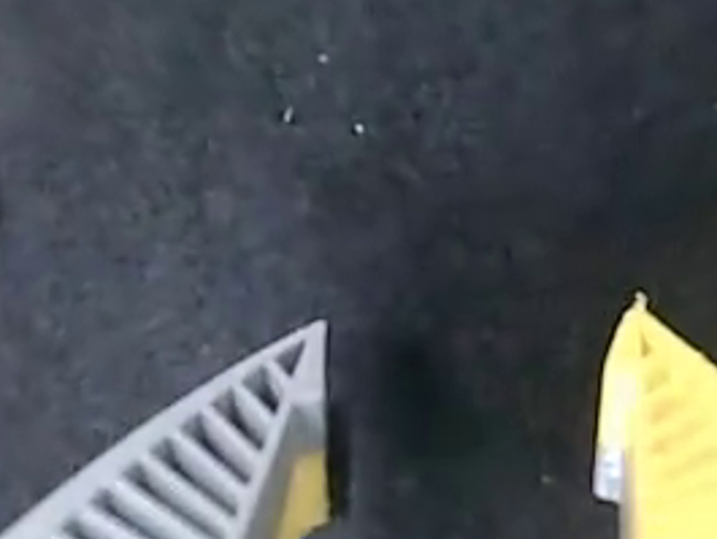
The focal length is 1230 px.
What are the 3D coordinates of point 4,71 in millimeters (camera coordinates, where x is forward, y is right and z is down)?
(137, -40, -22)

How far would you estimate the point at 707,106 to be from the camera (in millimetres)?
126

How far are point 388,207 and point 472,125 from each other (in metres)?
0.013

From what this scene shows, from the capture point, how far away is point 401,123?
0.431ft

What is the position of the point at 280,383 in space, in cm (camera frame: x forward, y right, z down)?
(11.9, -0.7, 1.1)

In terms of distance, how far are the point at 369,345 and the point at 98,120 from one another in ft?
0.128

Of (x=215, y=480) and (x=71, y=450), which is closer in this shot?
(x=215, y=480)

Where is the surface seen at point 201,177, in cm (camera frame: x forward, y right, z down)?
(13.6, -1.7, -1.0)

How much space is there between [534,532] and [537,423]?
0.039ft

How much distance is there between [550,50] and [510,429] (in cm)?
4.1

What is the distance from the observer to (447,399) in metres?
0.135

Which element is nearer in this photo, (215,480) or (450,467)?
(215,480)

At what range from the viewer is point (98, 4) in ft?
0.442

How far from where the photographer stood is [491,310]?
0.133 m

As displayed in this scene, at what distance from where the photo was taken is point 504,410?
0.442 ft

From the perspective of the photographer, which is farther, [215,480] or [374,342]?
[374,342]

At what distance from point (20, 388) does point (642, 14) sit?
0.265 feet

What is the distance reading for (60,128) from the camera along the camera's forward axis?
0.138 meters

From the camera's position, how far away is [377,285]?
0.135m

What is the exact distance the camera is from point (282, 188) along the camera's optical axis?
13.5 centimetres
